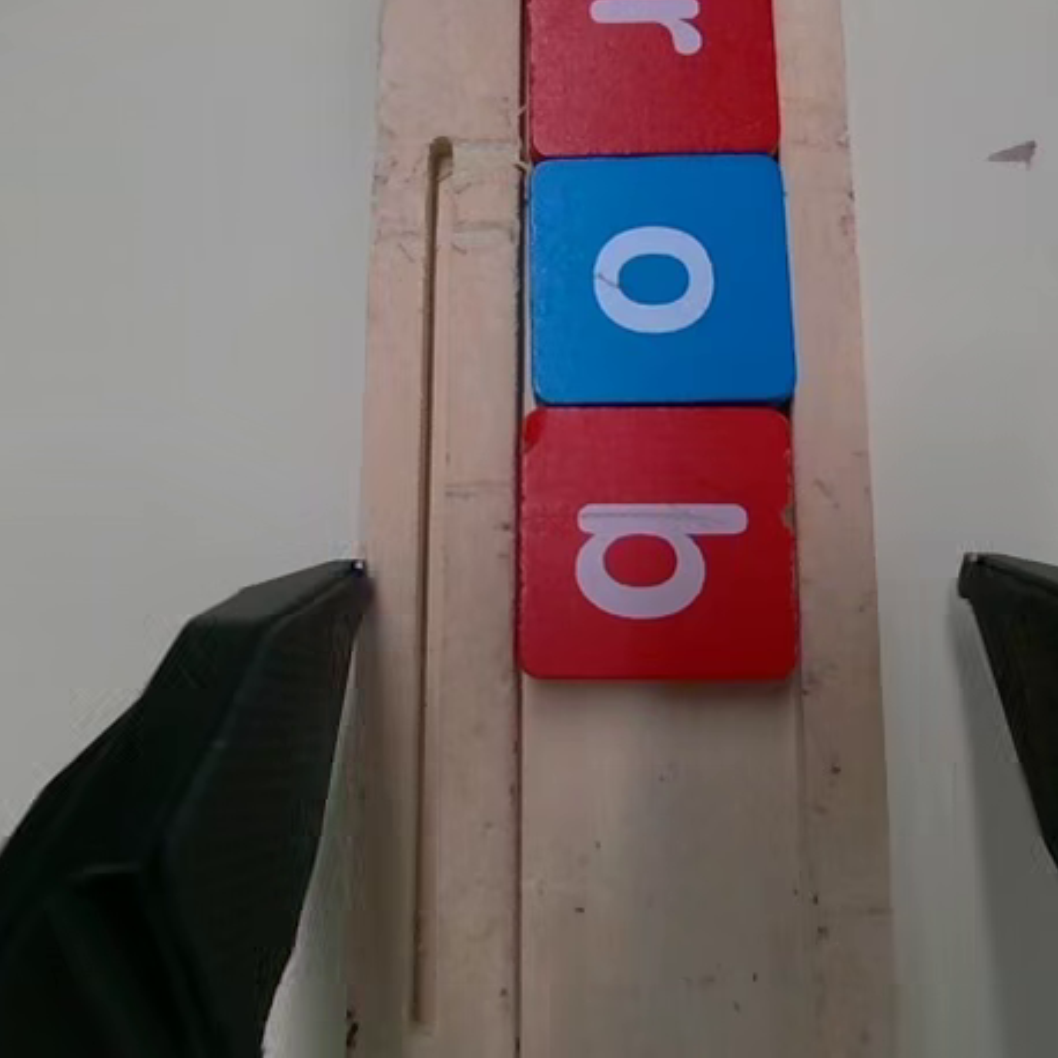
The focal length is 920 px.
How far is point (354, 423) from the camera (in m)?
0.13
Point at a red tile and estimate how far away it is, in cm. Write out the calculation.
Location: (682, 82)
Opposite edges: (530, 54), (775, 48)
Apparent size = sqrt((775 - 530)**2 + (54 - 48)**2) = 245 px
Physical size ~ 3.0 cm
Distance from the camera = focal length * physical size / apparent size = 920 * 3.0 / 245 = 11.3 cm
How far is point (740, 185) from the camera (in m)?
0.10
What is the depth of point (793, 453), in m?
0.10
